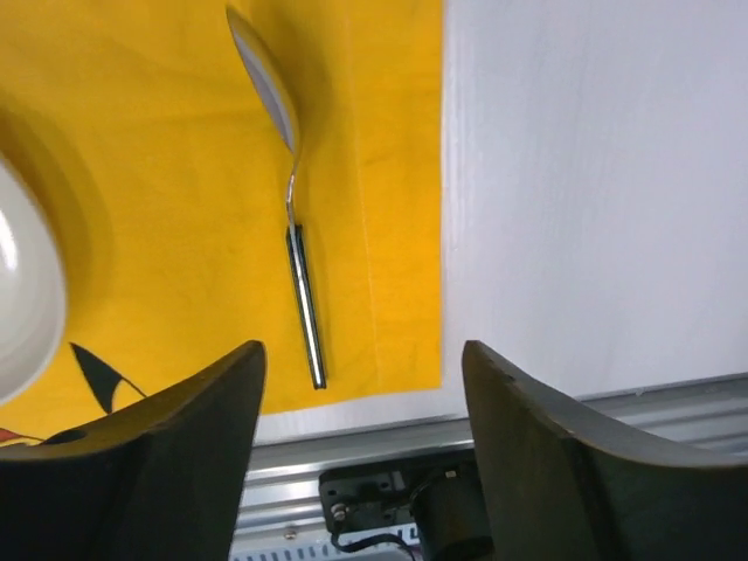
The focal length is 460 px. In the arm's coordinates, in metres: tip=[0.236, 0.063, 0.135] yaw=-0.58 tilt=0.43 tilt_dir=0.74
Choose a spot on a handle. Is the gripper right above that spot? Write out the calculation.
Handle: at (295, 240)
Spot straight below the gripper: (341, 231)
Offset right in the image ≈ -0.025 m
Offset up in the image ≈ -0.002 m
Image right, in the arm's axes = (cos(yaw), sin(yaw)) = (cos(-0.58), sin(-0.58)) = (0.836, -0.548)
Image up, in the arm's axes = (-sin(yaw), cos(yaw)) = (0.548, 0.836)
Move = offset right × image right + offset up × image up = -0.025 × (0.836, -0.548) + (-0.002) × (0.548, 0.836) = (-0.022, 0.012) m
Target = tip + move = (0.236, 0.063) + (-0.022, 0.012) = (0.214, 0.075) m
Distance to move = √((-0.022)² + 0.012²) = 0.025 m
Lined up (within 0.02 m)? 0.025 ≥ 0.02, so no
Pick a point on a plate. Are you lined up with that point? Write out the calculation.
Plate: at (32, 279)
Spot straight below the gripper: (341, 231)
Offset right in the image ≈ -0.159 m
Offset up in the image ≈ -0.020 m
Image right, in the arm's axes = (cos(yaw), sin(yaw)) = (cos(-0.58), sin(-0.58)) = (0.836, -0.548)
Image up, in the arm's axes = (-sin(yaw), cos(yaw)) = (0.548, 0.836)
Move = offset right × image right + offset up × image up = -0.159 × (0.836, -0.548) + (-0.020) × (0.548, 0.836) = (-0.144, 0.070) m
Target = tip + move = (0.236, 0.063) + (-0.144, 0.070) = (0.092, 0.133) m
Distance to move = √((-0.144)² + 0.070²) = 0.160 m
Lined up (within 0.02 m)? 0.160 ≥ 0.02, so no
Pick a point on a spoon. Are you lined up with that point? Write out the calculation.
Spoon: at (258, 61)
Spot straight below the gripper: (341, 231)
Offset right in the image ≈ -0.033 m
Offset up in the image ≈ 0.083 m
Image right, in the arm's axes = (cos(yaw), sin(yaw)) = (cos(-0.58), sin(-0.58)) = (0.836, -0.548)
Image up, in the arm's axes = (-sin(yaw), cos(yaw)) = (0.548, 0.836)
Move = offset right × image right + offset up × image up = -0.033 × (0.836, -0.548) + 0.083 × (0.548, 0.836) = (0.018, 0.087) m
Target = tip + move = (0.236, 0.063) + (0.018, 0.087) = (0.254, 0.150) m
Distance to move = √(0.018² + 0.087²) = 0.089 m
Lined up (within 0.02 m)? 0.089 ≥ 0.02, so no
